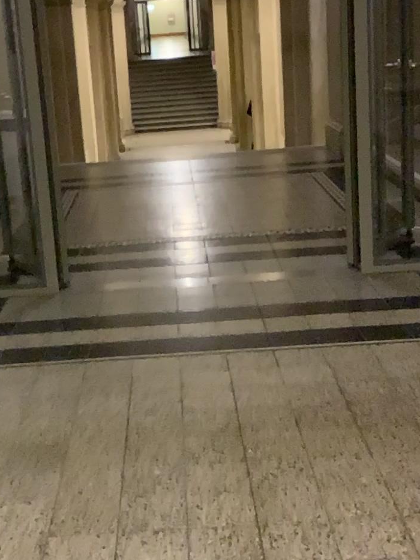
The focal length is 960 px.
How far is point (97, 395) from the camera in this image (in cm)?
377

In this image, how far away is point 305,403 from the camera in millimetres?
3591

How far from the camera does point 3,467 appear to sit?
3.20 m

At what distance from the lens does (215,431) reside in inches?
134

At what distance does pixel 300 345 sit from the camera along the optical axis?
4194mm

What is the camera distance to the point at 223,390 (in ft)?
12.3

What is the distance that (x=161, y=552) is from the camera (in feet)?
8.74

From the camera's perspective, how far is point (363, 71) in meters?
4.92

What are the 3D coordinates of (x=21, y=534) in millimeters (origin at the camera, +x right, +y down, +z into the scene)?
(-542, 730, 2779)

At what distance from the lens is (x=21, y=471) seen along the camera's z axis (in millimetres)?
3161

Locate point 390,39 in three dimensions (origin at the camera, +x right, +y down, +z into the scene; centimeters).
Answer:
(92, -123, 494)
